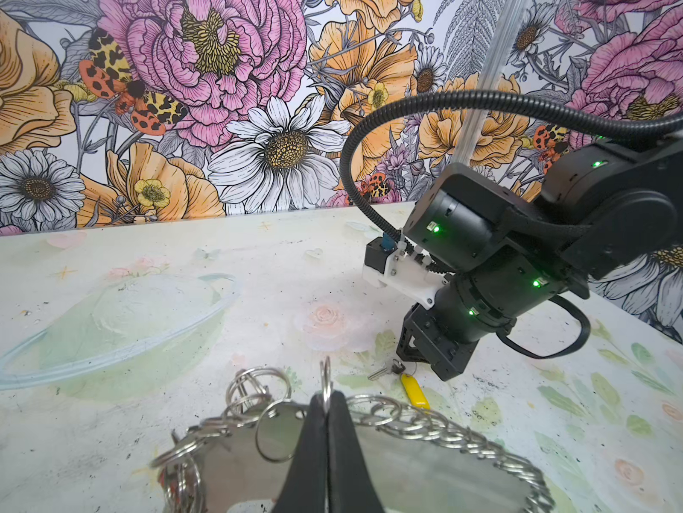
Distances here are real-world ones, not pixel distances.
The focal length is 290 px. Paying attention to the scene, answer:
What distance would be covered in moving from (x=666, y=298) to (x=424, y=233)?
67.9cm

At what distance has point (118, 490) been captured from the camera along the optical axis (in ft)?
0.76

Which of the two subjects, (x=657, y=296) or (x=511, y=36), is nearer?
(x=657, y=296)

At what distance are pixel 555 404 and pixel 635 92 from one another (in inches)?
23.66

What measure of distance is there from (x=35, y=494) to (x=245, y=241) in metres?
0.39

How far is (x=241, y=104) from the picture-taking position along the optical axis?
0.56 meters

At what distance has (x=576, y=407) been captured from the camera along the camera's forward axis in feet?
1.25

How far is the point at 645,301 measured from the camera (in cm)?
61.9

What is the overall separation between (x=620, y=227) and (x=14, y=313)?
23.45 inches

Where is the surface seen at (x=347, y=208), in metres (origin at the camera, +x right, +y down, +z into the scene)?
(0.012, -0.119, 0.756)

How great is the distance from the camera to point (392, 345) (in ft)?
1.33

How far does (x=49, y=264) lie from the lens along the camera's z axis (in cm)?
41.0

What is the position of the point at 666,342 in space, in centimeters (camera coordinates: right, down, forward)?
(55.5, 13.6, 52.6)

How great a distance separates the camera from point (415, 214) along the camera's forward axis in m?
0.25

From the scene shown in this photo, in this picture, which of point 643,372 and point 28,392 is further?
point 643,372

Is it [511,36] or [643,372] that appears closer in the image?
[643,372]

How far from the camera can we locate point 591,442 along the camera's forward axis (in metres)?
0.35

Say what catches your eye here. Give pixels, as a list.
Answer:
- keyring [414,421]
